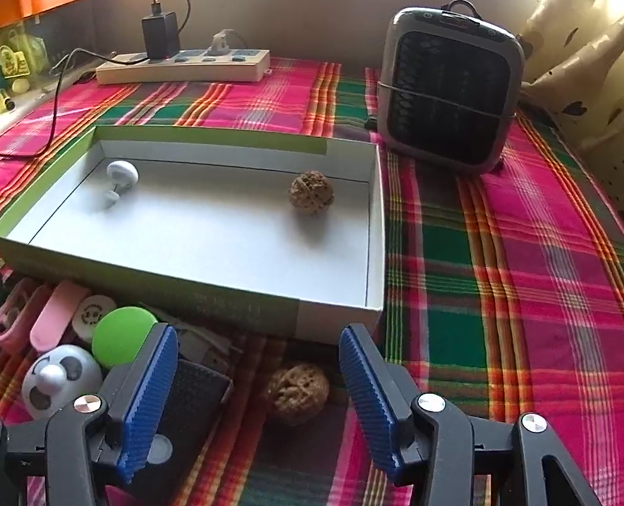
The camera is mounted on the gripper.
which nearer point (440, 251) or the black pouch at pixel (192, 400) = The black pouch at pixel (192, 400)
closer to camera (point (231, 333) vs point (521, 27)) = Point (231, 333)
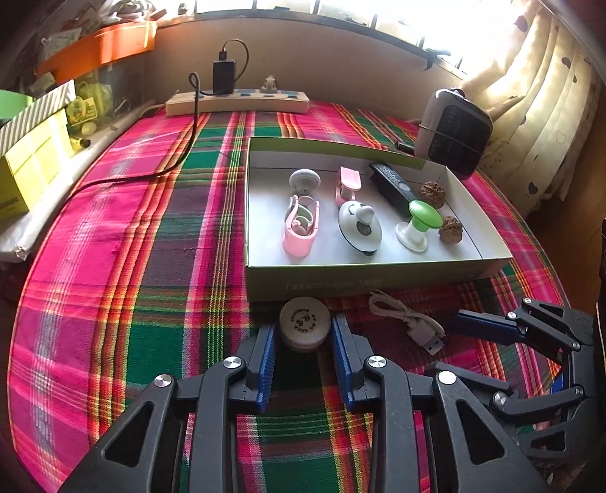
which nearer the round cream tin at pixel (305, 322) or the plaid worktop at pixel (114, 246) = The round cream tin
closer to camera (point (317, 144) vs point (323, 230)) = Point (323, 230)
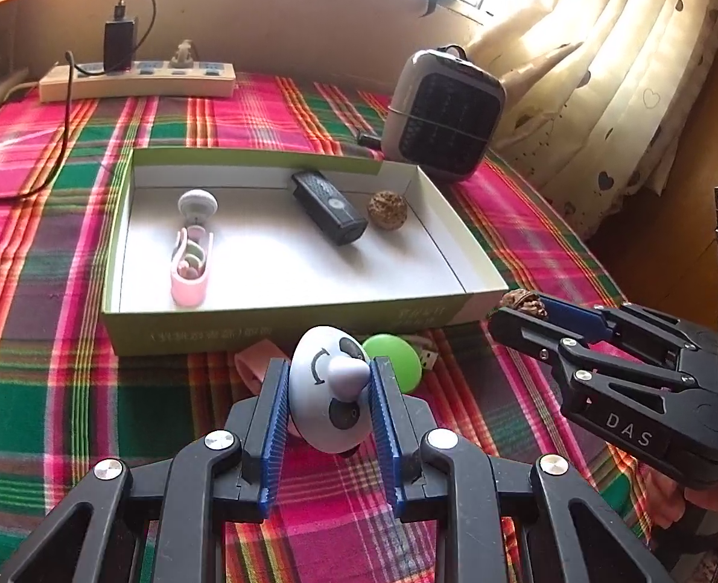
which nearer point (487, 84) or the white round gadget at pixel (331, 389) = The white round gadget at pixel (331, 389)
closer to camera (the shallow green-and-white box at pixel (280, 322) vs point (317, 181)) = The shallow green-and-white box at pixel (280, 322)
